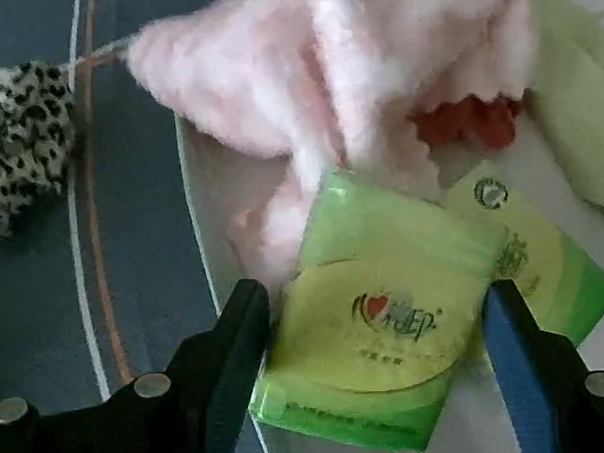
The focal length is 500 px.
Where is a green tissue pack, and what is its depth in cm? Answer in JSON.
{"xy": [380, 310], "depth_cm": 11.0}
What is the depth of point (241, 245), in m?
0.153
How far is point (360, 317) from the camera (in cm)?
10.9
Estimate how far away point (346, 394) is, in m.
0.105
